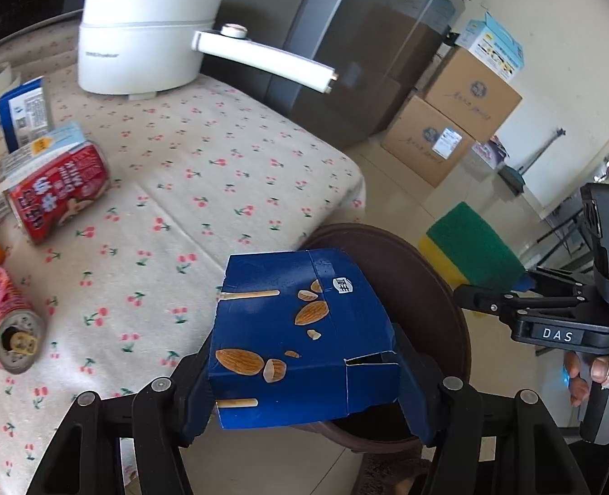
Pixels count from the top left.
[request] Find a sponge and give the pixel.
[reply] (471,246)
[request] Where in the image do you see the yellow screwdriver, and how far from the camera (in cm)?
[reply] I don't see a yellow screwdriver.
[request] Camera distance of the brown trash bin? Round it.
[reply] 34cm.
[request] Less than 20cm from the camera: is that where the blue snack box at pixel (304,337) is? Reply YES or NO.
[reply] YES.
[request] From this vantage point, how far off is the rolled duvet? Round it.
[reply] I can't answer that: there isn't a rolled duvet in the photo.
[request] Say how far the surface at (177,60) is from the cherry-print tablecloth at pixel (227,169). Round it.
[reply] 21cm.
